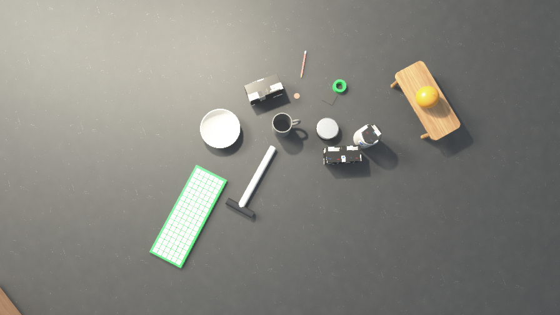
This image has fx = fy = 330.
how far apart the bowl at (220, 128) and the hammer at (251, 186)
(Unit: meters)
0.26 m
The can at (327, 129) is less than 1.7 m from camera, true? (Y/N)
Y
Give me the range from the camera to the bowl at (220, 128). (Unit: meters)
1.25 m
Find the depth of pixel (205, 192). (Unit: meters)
1.21 m
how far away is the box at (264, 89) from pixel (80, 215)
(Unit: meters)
0.82 m
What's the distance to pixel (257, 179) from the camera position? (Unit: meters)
1.22 m
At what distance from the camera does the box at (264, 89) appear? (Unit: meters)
1.21 m
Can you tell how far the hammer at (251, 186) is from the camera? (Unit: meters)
1.21 m
